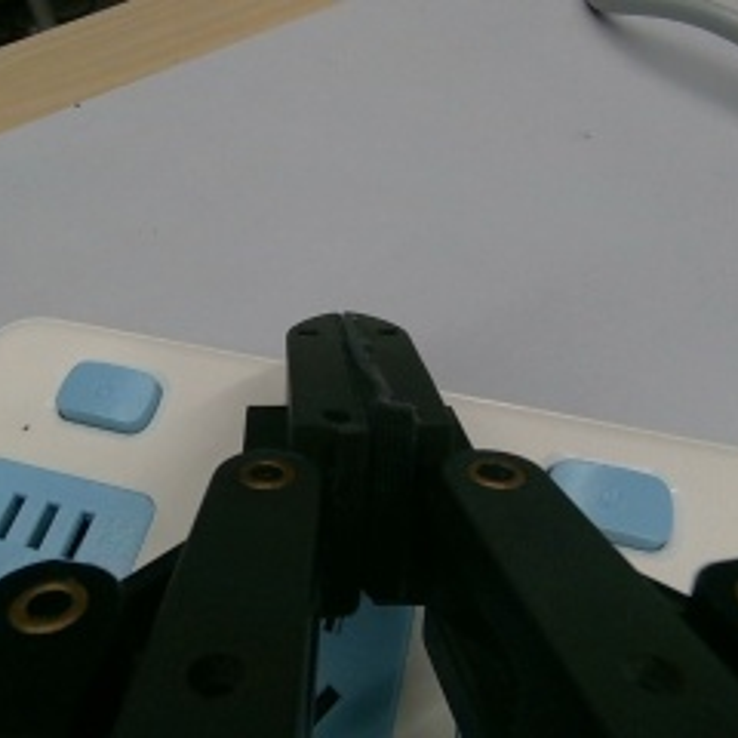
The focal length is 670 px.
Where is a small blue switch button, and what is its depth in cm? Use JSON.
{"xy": [106, 398], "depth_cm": 11.8}
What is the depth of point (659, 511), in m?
0.10
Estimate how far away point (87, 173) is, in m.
0.21
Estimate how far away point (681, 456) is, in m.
0.10
